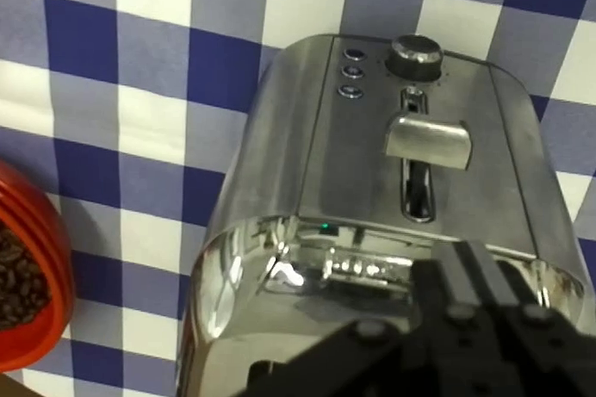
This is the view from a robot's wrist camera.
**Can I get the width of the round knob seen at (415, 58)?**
Maybe 24 millimeters.

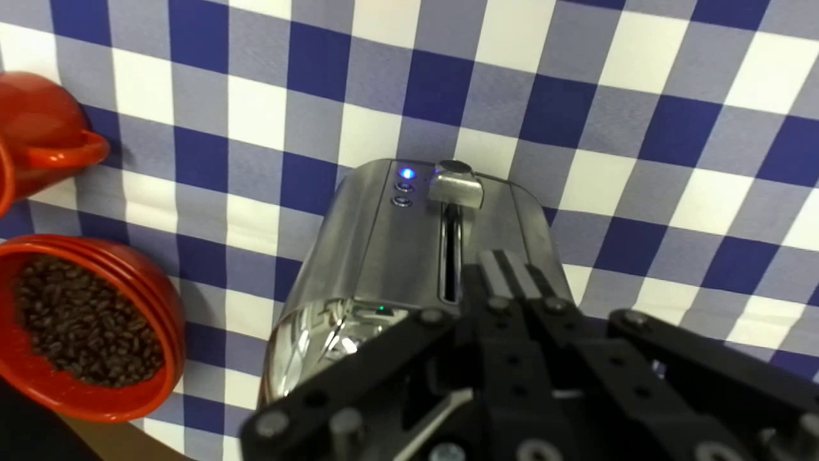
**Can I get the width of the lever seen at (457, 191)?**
Maybe 30 millimeters.

